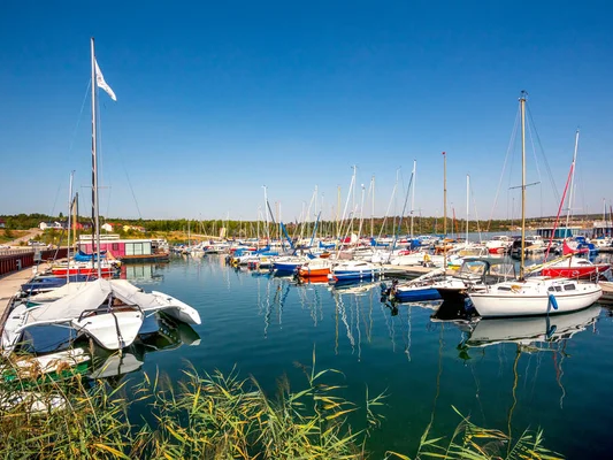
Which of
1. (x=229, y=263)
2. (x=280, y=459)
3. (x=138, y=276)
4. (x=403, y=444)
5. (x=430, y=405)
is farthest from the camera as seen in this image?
(x=229, y=263)

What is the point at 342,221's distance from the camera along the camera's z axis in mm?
56140

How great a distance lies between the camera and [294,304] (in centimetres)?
2938

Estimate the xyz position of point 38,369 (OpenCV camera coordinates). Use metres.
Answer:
(-4.74, 2.48, 6.84)

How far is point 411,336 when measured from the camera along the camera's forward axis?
20.2m

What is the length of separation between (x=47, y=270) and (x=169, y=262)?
29.9 m

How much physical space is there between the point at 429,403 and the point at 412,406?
2.33ft

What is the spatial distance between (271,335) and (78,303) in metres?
9.37

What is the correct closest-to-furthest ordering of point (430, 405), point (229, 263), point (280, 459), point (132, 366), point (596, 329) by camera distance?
point (280, 459) → point (430, 405) → point (132, 366) → point (596, 329) → point (229, 263)

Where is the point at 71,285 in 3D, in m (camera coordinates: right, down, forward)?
(-14.43, 3.46, 23.72)

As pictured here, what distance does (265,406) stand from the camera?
273 inches

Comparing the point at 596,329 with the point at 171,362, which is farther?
the point at 596,329

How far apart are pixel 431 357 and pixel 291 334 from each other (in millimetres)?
7670

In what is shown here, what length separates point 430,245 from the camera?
6600 cm

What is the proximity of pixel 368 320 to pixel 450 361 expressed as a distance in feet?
26.5

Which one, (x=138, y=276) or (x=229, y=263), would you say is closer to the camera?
(x=138, y=276)

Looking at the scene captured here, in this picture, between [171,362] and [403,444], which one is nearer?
[403,444]

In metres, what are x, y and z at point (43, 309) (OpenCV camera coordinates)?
(-11.30, 3.45, 16.57)

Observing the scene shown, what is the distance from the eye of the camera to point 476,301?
2222cm

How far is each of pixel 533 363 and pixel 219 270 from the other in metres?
43.8

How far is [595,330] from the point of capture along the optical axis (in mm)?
20252

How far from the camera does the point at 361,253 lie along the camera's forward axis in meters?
56.3

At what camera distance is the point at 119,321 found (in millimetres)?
16188
